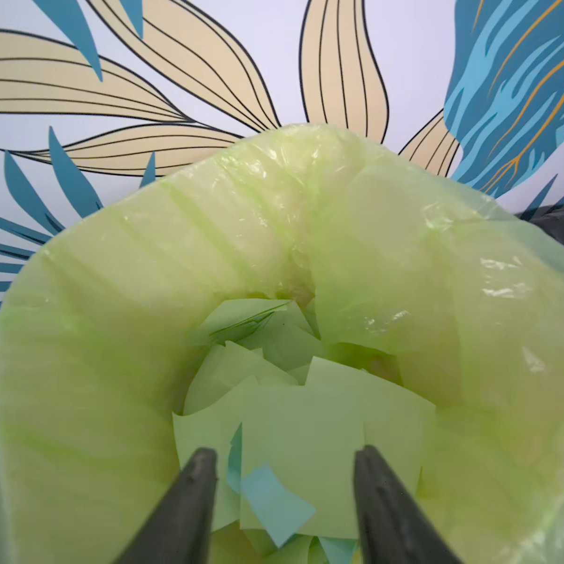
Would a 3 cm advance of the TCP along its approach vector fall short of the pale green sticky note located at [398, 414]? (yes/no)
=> Yes
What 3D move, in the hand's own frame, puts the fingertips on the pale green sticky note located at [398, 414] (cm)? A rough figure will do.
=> 7 cm to the right, then 6 cm down, then 7 cm forward
